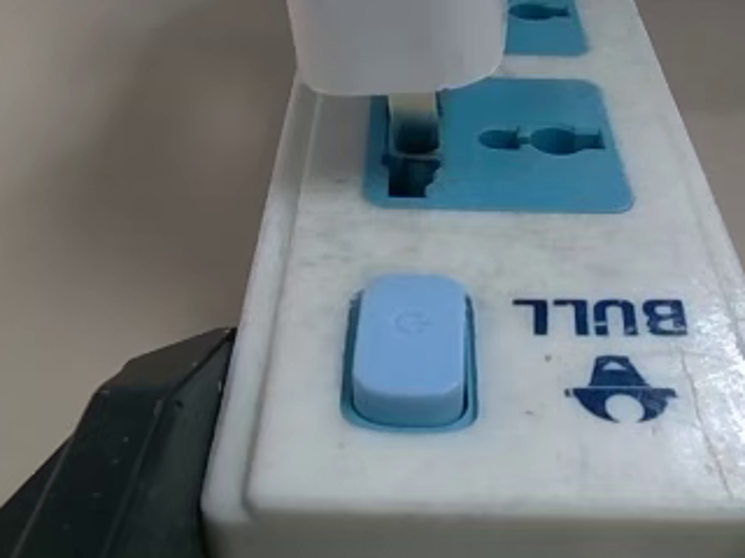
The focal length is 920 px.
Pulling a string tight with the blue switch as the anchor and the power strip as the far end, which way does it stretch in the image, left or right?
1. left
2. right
2
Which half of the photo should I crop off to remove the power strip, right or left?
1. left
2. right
2
